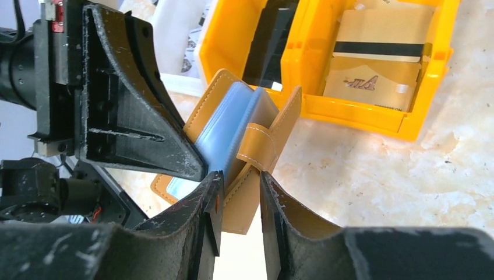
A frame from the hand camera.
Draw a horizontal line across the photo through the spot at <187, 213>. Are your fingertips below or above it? above
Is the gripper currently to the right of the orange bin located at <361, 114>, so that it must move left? no
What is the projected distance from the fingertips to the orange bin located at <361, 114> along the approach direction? 9.3 cm
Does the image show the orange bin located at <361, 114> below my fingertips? no
